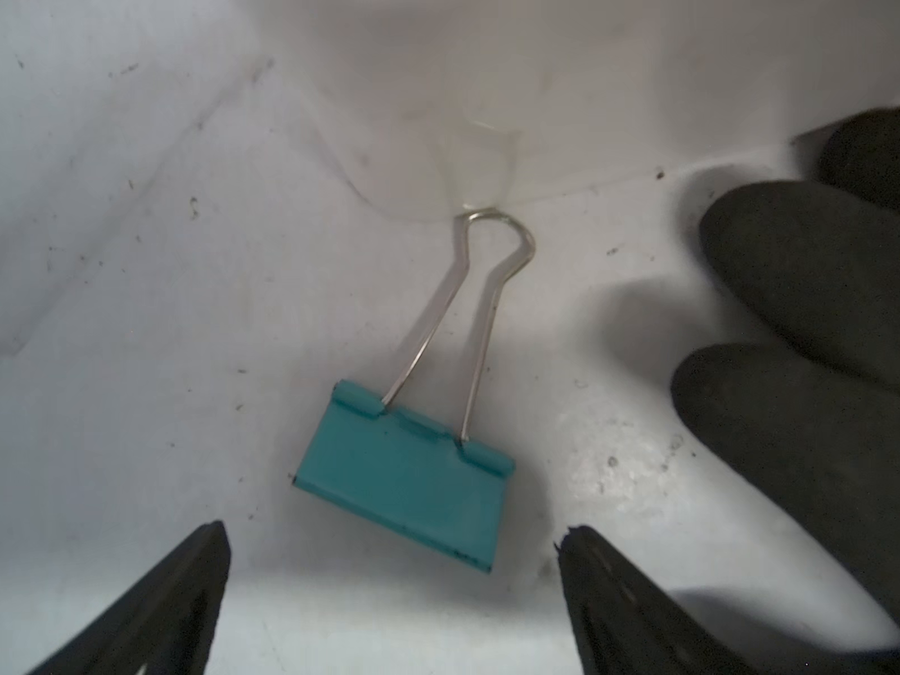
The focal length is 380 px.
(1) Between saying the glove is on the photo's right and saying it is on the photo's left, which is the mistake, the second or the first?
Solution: the second
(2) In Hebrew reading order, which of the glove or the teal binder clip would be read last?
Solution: the teal binder clip
